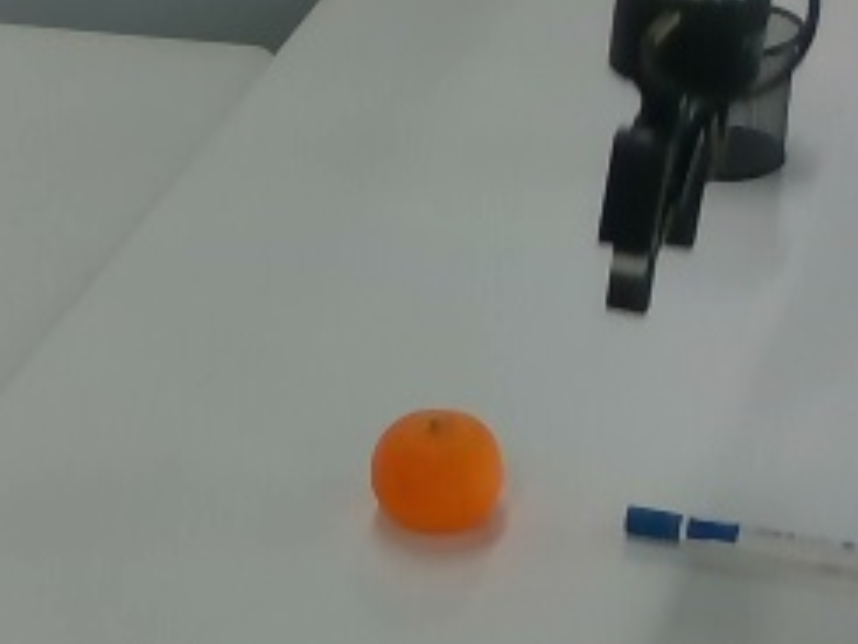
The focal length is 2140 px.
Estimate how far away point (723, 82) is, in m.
1.027
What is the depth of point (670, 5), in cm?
101.5
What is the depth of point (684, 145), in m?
1.056
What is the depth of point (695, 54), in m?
1.018
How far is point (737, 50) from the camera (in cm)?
102.1
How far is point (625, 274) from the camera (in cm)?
106.8
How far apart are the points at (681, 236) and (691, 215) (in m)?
0.014
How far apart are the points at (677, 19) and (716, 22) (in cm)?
2.3
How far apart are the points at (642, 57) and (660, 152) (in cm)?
5.1
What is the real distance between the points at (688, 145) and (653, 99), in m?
0.035
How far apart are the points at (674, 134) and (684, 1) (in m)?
0.070
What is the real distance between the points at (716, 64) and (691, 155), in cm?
5.1
